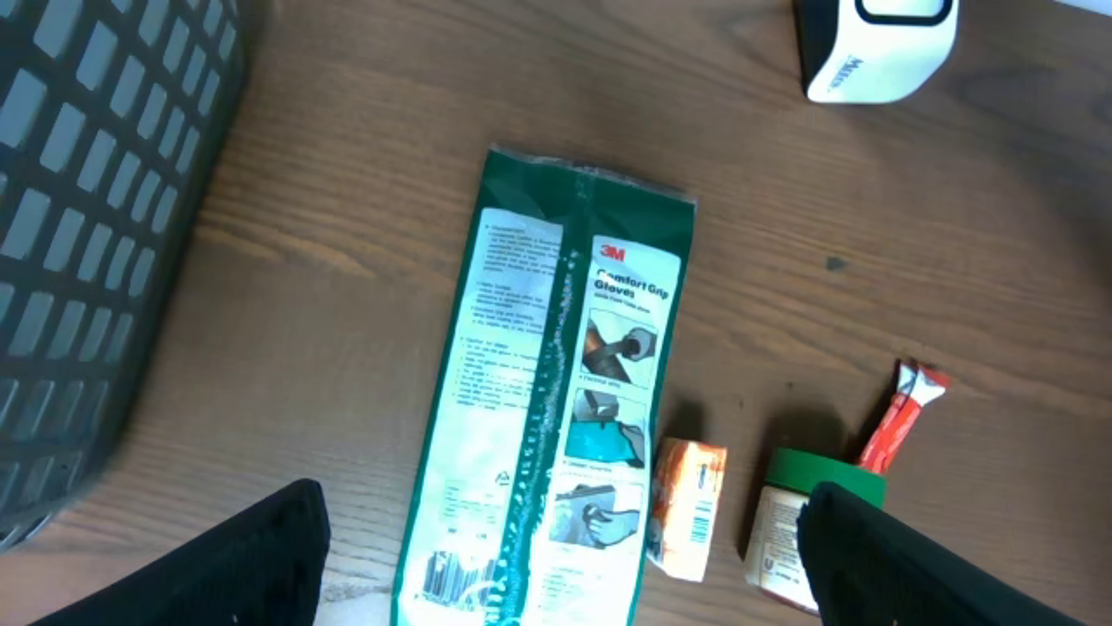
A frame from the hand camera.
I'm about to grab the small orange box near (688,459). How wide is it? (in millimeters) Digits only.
35
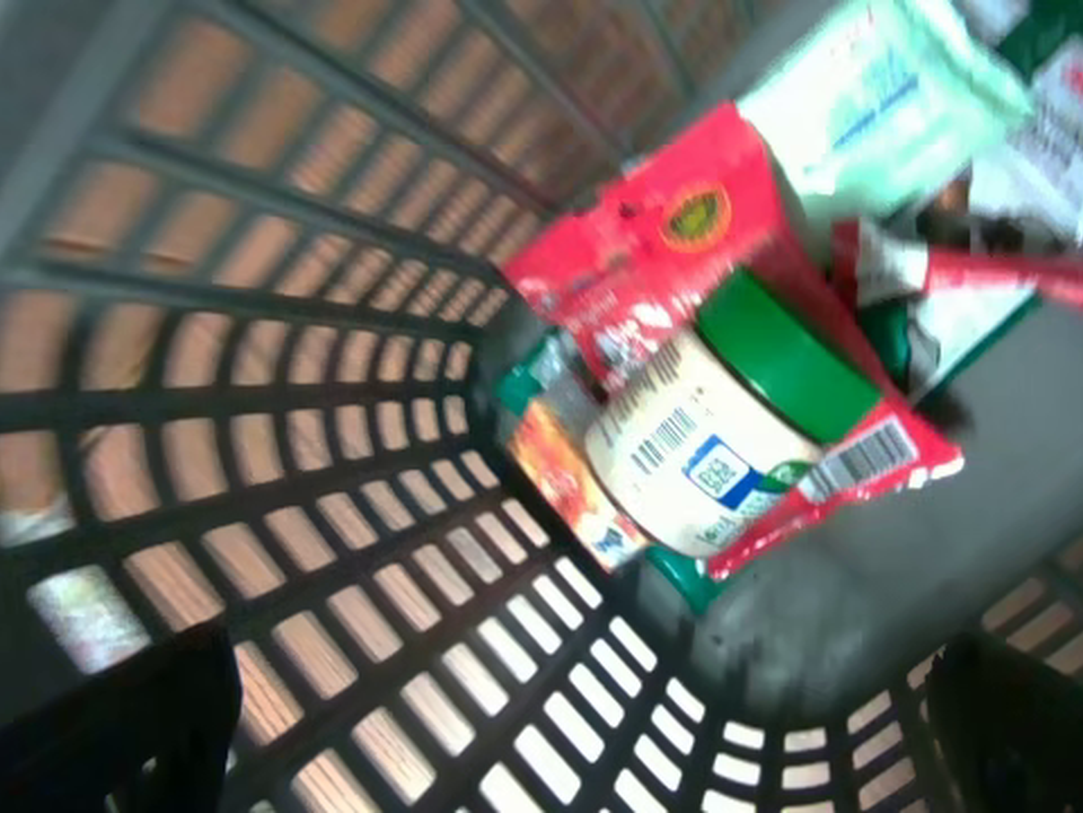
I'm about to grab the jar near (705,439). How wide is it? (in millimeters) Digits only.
81
